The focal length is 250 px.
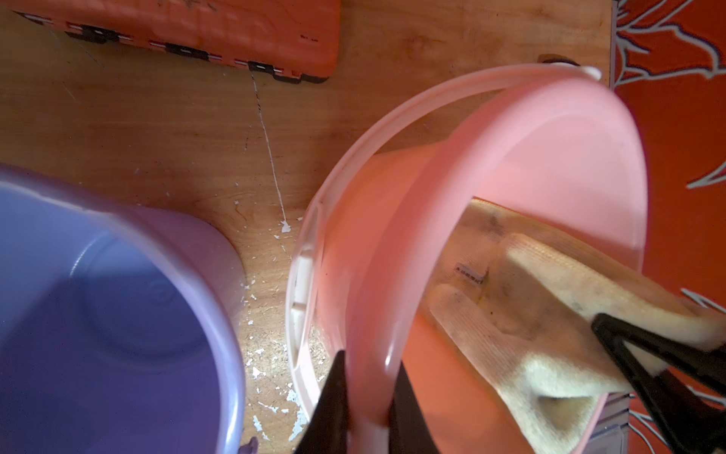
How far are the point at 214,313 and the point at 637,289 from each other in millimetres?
260

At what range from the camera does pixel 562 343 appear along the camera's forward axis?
19.0 centimetres

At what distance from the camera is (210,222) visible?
0.274 meters

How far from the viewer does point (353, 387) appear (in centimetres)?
7.1

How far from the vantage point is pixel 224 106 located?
0.888 feet

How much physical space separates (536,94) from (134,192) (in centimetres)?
33.3

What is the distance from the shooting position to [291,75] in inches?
10.21

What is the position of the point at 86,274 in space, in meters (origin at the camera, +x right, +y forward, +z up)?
(-0.268, 0.243, -0.049)

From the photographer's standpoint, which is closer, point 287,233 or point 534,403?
point 534,403

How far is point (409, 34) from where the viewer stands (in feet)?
1.075

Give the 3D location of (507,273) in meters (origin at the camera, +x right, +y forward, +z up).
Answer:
(0.118, 0.213, -0.042)

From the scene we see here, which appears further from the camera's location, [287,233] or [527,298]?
[287,233]

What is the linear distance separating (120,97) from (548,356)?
424mm

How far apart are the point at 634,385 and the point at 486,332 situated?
0.087 meters

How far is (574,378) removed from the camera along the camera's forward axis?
0.177 meters

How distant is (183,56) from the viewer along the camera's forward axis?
0.256 meters
